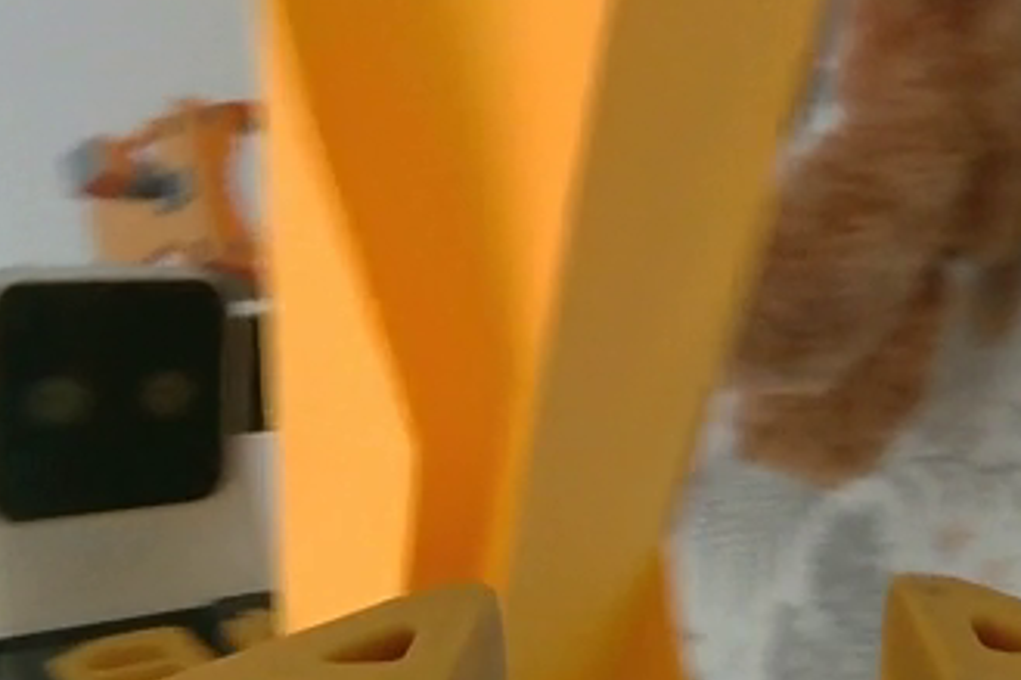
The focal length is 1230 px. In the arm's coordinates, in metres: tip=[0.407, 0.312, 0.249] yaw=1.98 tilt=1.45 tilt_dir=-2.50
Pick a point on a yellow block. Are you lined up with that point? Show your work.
Yellow block: at (541, 66)
Where the gripper would land if it went straight down: right of the picture
Gap right in the picture: about 0.007 m (measured parallel to the ground, though from here the point appears left of the landing spot)
Gap up in the picture: about 0.053 m
Picture right, in the arm's axes = (cos(yaw), sin(yaw)) = (cos(1.98), sin(1.98)) = (-0.398, 0.917)
Picture up, in the arm's axes = (-sin(yaw), cos(yaw)) = (-0.917, -0.398)
Move = gap right * picture right + gap up * picture up = 0.007 * (-0.398, 0.917) + 0.053 * (-0.917, -0.398) = (-0.051, -0.015) m
Target = tip + move = (0.407, 0.312) + (-0.051, -0.015) = (0.356, 0.297) m
Length of the move = sqrt((-0.051)^2 + (-0.015)^2) = 0.053 m
Lined up (within 0.02 m)? 0.053 >= 0.02, so no
